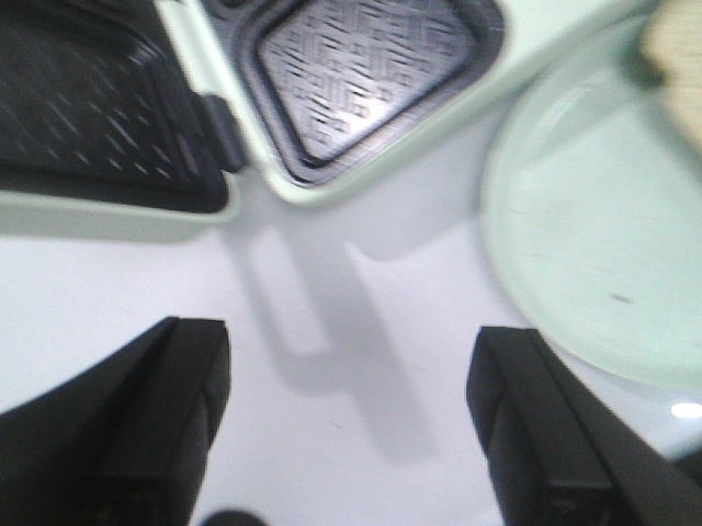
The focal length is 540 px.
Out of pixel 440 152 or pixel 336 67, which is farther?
pixel 440 152

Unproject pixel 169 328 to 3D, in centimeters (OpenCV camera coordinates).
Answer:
(-3.6, 1.7, 10.5)

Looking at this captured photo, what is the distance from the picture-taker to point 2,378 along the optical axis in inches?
17.61

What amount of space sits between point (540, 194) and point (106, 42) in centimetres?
24.1

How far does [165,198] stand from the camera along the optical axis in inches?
9.37

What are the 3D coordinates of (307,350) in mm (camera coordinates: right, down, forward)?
(-28, 71, 344)

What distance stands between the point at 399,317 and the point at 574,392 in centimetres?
23.5

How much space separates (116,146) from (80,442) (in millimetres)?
190

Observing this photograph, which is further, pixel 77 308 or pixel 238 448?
pixel 77 308

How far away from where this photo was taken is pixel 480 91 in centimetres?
26.1

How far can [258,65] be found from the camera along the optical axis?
317 mm

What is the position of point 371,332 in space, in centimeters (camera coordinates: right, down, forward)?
(1.2, 5.8, 32.9)

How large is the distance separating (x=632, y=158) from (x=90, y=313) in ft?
1.274

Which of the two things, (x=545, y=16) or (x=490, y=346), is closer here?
(x=490, y=346)

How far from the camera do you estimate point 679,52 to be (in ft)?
0.832

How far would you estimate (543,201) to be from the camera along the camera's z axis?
0.969ft

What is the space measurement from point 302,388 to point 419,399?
0.250 ft

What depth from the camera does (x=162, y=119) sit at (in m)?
0.271

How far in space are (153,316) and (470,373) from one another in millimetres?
331

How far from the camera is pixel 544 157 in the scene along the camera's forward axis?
29.7 cm

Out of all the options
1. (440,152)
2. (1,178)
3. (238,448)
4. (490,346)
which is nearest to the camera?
(490,346)

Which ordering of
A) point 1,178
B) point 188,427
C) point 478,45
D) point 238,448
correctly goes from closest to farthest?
point 188,427 < point 1,178 < point 478,45 < point 238,448

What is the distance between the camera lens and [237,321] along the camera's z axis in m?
0.367
